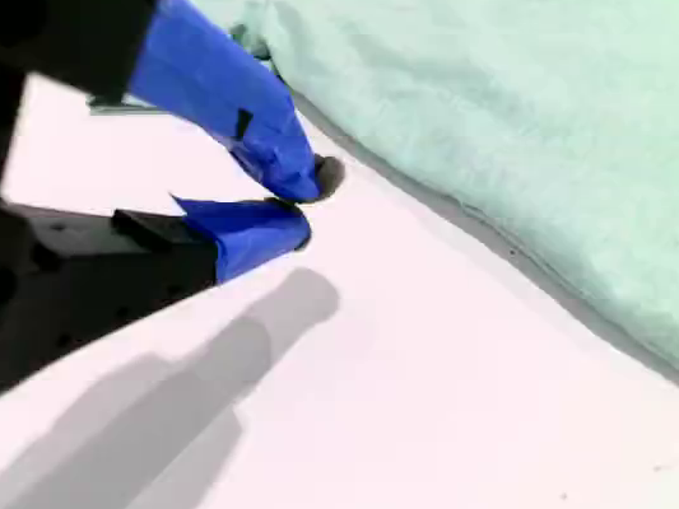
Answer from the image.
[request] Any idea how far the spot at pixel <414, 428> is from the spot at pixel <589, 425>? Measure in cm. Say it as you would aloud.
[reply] four centimetres
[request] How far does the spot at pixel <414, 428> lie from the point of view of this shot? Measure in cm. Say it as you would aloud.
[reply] twelve centimetres
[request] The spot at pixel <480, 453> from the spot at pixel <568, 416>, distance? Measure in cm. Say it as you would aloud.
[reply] two centimetres
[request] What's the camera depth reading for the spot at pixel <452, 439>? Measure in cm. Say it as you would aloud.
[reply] twelve centimetres
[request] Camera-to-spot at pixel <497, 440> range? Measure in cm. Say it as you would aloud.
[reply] twelve centimetres
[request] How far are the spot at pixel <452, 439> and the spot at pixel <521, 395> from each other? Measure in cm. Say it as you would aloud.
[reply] two centimetres
